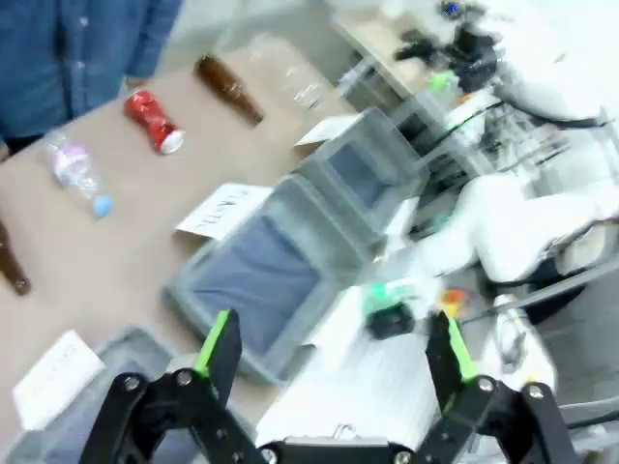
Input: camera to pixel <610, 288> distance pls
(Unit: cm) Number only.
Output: 251.3
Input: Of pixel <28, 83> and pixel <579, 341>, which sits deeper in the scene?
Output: pixel <579, 341>
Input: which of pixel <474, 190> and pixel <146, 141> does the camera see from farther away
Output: pixel <474, 190>
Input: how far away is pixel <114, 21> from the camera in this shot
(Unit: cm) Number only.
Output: 44.1
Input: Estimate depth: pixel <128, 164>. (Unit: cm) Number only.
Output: 53.3
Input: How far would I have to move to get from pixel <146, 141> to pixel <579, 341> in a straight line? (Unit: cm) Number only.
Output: 369.7
